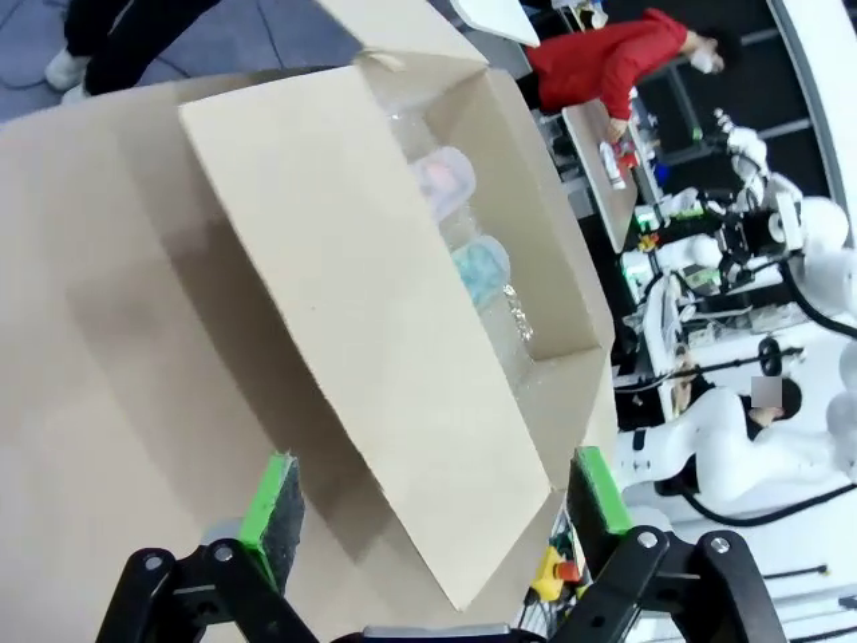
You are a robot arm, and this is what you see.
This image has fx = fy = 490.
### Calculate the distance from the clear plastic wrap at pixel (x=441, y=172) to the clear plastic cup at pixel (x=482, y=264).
approximately 0.103m

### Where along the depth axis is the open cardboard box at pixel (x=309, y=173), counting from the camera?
approximately 0.246m

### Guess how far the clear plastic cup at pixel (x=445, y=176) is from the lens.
approximately 0.474m

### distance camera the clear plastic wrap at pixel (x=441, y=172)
approximately 0.470m

